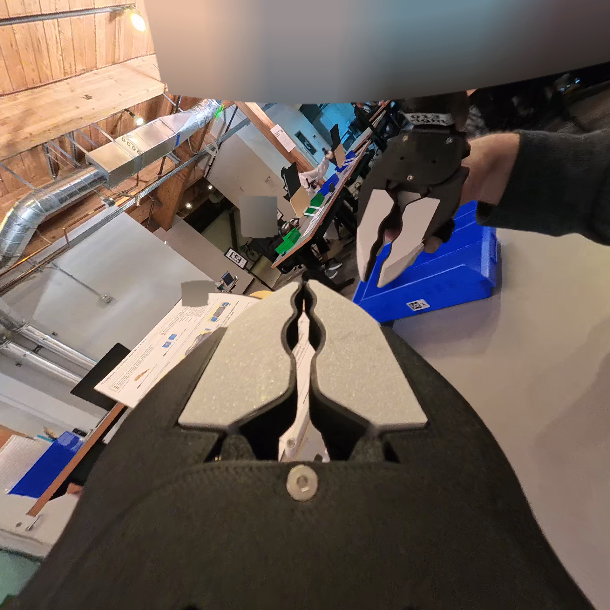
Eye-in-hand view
Depth-wise, which is further back, point (593,431) or point (22,346)?
Options: point (22,346) | point (593,431)
point (22,346)

Which object lies further away from the lens, point (373,523) or point (46,81)?
Options: point (373,523) | point (46,81)
point (46,81)

For this image, determine the depth of point (219,382).
Options: 73 mm | 19 mm | 10 mm | 38 mm
73 mm

How far is point (561,209) from where the picture was taken?
Options: 260 mm | 406 mm | 635 mm
260 mm

